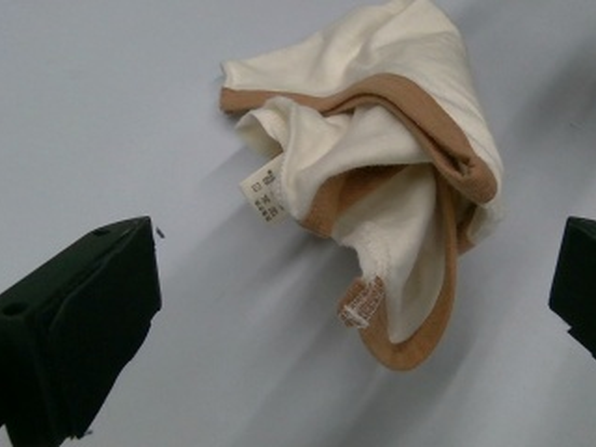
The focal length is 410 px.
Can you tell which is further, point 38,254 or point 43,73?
point 43,73

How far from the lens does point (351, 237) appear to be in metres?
0.12

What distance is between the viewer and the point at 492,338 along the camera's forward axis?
0.487 ft

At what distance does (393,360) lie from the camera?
120 mm

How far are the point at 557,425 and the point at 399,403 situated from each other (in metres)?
0.06

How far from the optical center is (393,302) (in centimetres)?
11.5

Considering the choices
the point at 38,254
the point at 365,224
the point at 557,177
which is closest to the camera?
the point at 365,224

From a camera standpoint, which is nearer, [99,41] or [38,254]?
[38,254]

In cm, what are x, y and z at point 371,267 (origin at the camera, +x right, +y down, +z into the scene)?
(2.0, 1.2, 11.1)

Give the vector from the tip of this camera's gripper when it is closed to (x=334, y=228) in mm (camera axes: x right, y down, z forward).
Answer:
(-6, -1, 15)

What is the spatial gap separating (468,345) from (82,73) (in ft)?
0.78

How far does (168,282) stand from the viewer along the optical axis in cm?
16.2

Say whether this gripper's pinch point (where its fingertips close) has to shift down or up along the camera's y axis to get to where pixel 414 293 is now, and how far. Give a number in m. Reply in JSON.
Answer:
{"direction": "down", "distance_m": 0.019}

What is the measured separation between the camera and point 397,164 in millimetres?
126

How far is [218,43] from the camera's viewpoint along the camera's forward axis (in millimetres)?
245

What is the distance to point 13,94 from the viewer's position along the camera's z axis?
0.721 ft

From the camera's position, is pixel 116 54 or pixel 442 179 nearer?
pixel 442 179

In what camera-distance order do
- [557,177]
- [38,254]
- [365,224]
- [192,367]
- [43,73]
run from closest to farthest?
1. [365,224]
2. [192,367]
3. [38,254]
4. [557,177]
5. [43,73]

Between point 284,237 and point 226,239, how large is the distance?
2.4cm

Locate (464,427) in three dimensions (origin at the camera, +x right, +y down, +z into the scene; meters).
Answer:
(0.056, 0.069, 0.132)

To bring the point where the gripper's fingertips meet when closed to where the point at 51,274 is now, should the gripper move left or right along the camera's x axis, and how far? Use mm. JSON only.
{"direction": "left", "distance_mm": 58}

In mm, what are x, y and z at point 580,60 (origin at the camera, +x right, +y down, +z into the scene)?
(177, -103, 241)

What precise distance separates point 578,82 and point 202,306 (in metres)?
0.24

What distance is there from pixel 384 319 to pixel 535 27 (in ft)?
0.84

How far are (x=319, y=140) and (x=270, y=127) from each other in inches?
0.86

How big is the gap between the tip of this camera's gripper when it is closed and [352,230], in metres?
0.01

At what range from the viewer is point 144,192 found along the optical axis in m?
0.19
